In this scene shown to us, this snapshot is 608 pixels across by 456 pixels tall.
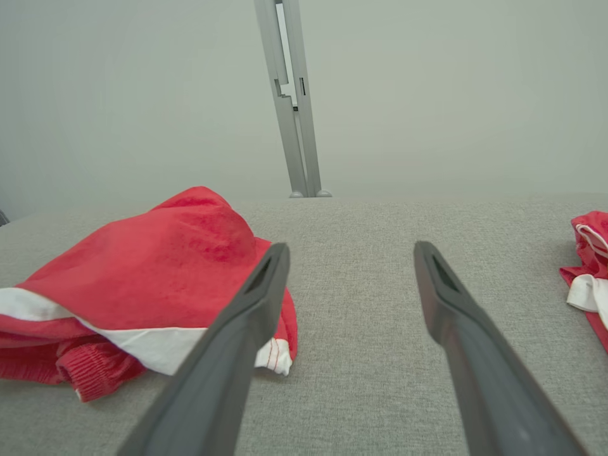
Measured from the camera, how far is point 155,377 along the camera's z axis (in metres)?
0.242

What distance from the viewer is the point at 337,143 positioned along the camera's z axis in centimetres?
72.4

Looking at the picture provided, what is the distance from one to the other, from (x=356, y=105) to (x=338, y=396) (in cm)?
60.3

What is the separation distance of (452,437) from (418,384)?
0.116 ft

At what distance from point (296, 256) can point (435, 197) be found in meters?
0.223

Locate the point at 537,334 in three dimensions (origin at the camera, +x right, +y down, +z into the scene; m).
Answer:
(0.175, 0.080, 0.216)

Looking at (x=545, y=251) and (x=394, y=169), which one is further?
(x=394, y=169)

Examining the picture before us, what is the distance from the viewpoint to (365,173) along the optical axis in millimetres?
746

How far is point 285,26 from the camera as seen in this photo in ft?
2.044

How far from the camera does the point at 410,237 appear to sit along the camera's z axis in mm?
340

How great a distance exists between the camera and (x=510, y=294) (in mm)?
250

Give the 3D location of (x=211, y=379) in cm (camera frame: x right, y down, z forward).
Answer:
(-1.9, 3.0, 6.5)

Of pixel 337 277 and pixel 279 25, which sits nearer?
pixel 337 277

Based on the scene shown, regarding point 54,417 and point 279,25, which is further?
point 279,25

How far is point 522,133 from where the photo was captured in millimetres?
618

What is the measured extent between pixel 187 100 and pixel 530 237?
0.734 meters

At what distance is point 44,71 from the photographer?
78.4cm

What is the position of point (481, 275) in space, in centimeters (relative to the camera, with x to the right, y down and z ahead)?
(16.3, 4.5, 27.4)

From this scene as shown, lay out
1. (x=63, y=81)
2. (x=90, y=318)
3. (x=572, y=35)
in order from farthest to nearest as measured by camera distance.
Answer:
(x=63, y=81) > (x=572, y=35) > (x=90, y=318)

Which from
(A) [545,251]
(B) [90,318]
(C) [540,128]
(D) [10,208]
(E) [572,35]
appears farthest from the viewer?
(D) [10,208]

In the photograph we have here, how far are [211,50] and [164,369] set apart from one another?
2.186 ft

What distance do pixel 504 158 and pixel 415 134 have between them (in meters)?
0.208

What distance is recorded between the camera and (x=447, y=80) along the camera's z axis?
60.2 cm
